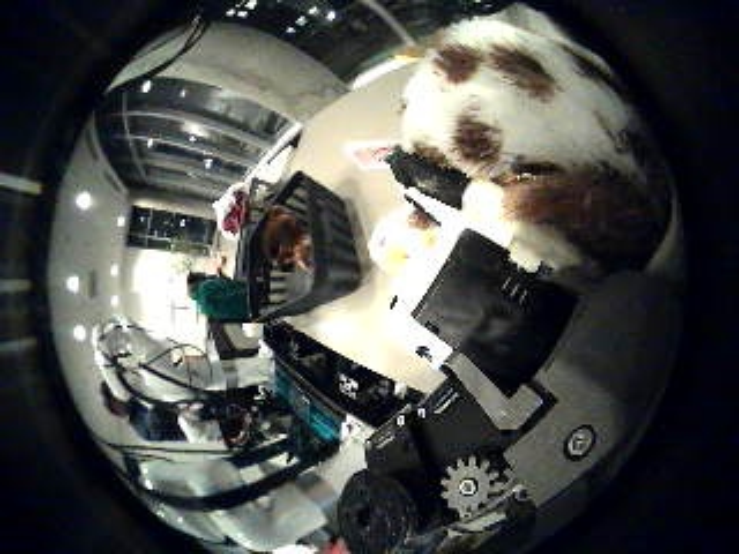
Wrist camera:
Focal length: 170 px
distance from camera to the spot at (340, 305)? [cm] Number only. 41.9
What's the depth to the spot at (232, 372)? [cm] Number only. 40.8
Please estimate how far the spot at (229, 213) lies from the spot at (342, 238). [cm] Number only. 162.1
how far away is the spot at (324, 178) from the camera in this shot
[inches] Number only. 20.2
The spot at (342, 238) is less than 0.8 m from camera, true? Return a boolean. True
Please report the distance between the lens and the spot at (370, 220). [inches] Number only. 15.1
